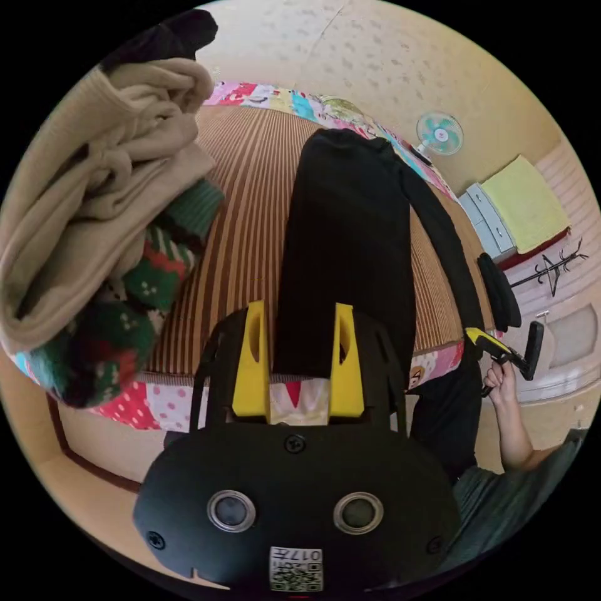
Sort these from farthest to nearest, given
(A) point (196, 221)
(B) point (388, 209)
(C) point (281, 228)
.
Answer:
1. (B) point (388, 209)
2. (C) point (281, 228)
3. (A) point (196, 221)

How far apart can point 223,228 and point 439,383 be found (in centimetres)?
69.6

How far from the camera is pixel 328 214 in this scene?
0.929 ft

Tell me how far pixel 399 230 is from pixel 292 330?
1.114ft

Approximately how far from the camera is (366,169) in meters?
0.37

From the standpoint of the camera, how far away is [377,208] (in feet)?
1.10

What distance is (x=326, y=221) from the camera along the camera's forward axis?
0.28 m

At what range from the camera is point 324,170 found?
320 mm

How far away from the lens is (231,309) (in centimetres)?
18.8

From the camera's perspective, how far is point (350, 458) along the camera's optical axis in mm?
41

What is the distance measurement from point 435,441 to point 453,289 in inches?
18.05

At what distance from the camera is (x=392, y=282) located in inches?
11.35

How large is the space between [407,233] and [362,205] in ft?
0.46

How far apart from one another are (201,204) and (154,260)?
0.324 ft

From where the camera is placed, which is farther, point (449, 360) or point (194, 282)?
point (449, 360)

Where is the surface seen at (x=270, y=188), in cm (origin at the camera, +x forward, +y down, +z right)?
(26.4, -20.6, -5.6)

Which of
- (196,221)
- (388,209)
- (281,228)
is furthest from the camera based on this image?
(388,209)

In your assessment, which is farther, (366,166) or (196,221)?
(366,166)

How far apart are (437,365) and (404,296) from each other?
177 mm

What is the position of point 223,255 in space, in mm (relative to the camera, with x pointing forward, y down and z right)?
(202, -65, -100)

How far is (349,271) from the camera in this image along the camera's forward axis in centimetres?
26.3

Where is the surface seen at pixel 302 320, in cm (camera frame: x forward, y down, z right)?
(21.8, 1.7, -0.1)

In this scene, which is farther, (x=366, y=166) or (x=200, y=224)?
(x=366, y=166)
